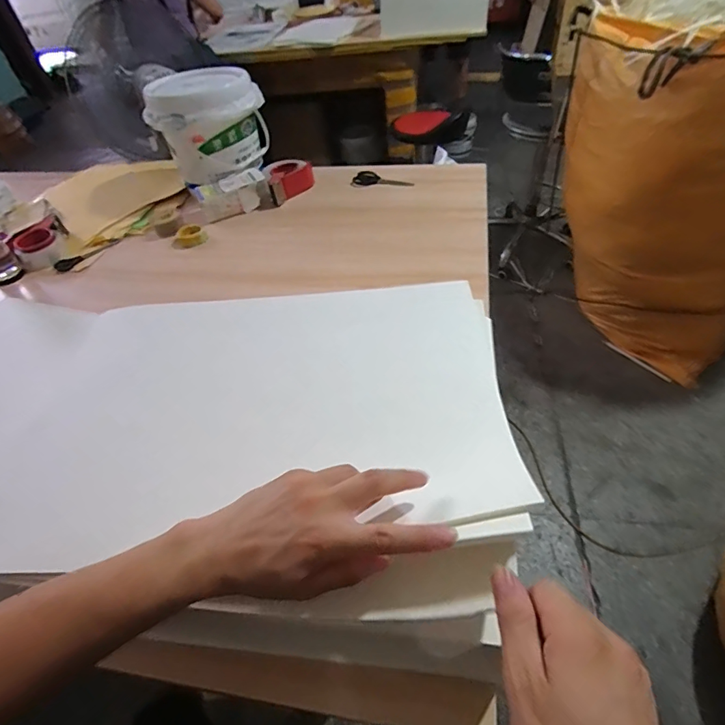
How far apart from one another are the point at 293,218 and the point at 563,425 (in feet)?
3.619

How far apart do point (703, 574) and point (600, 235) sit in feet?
3.535

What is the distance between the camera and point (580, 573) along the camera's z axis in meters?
1.205

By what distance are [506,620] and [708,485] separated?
1.399 metres

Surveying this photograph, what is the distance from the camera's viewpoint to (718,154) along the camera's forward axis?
1223 mm

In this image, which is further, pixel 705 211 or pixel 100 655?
pixel 705 211

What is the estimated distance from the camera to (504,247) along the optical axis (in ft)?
6.931

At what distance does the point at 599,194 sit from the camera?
4.954 ft

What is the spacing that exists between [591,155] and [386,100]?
1492 millimetres

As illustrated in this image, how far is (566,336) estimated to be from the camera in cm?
181.9

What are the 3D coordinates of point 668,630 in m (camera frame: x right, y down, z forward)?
(0.760, 0.667, 1.111)

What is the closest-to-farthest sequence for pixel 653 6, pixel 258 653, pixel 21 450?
pixel 258 653
pixel 21 450
pixel 653 6

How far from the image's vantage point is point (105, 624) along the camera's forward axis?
30.6cm

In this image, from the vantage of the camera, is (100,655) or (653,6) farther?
(653,6)

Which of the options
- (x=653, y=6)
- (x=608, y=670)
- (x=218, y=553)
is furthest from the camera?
(x=653, y=6)

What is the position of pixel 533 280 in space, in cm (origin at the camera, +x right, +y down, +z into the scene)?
(82.0, -39.2, 214.7)

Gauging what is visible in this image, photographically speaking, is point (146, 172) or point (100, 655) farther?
point (146, 172)

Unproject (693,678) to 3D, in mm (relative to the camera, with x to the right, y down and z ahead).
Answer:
(755, 720, 1020)

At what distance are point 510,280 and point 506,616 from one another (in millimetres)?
2016

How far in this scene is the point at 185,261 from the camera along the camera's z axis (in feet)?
3.354

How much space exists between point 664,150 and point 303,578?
1513 mm

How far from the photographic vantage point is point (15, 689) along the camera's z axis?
0.291 meters

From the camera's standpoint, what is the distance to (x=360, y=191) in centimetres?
115.5
